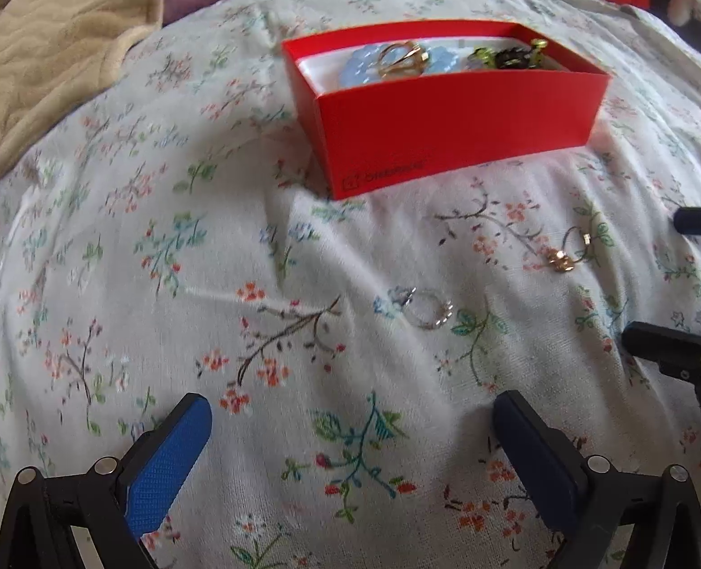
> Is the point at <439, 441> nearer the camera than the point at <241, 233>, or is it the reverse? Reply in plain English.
That's the point at <439, 441>.
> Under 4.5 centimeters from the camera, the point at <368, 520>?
no
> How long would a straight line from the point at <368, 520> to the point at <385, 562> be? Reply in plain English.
About 1.6 centimeters.
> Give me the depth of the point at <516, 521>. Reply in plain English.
7.7 centimeters from the camera.
